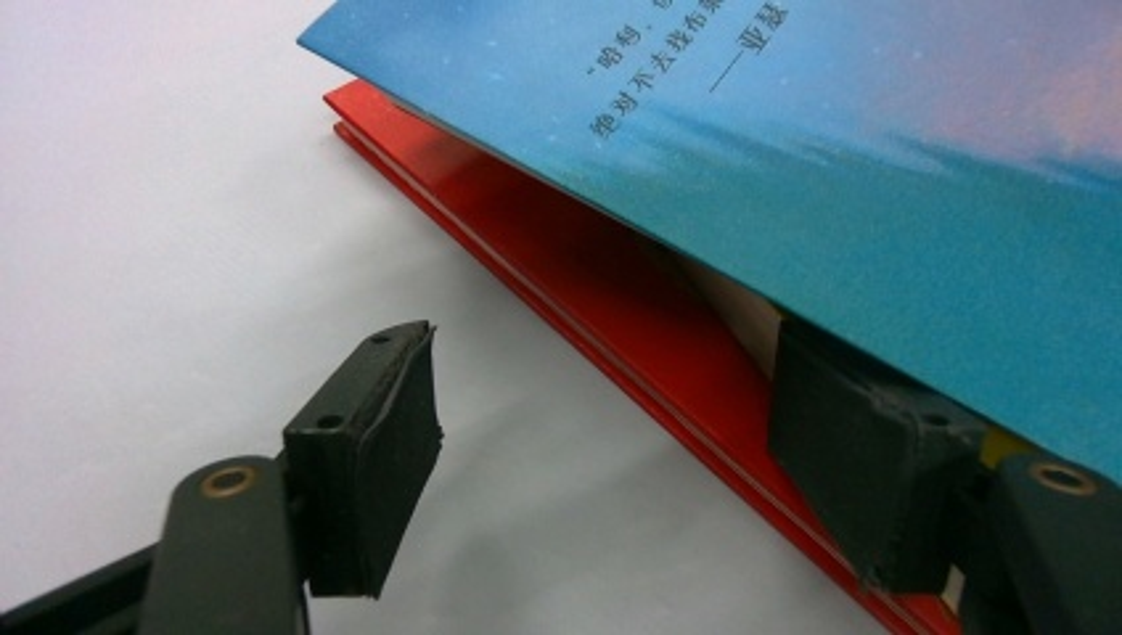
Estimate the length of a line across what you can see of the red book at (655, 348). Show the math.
True size ~ 2.5 cm
Edge pixels: (621, 387), (699, 300)
Size in the image = sqrt((699 - 621)**2 + (387 - 300)**2) = 117 px
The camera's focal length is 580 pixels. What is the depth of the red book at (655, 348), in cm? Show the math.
Distance from the camera = focal length * true size / size in the image = 580 * 2.5 / 117 = 12.4 cm
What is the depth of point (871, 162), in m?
0.094
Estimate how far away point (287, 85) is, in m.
0.181
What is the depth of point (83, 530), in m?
0.108
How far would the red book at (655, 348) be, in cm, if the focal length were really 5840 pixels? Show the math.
Distance from the camera = focal length * true size / size in the image = 5840 * 2.5 / 117 = 124.8 cm
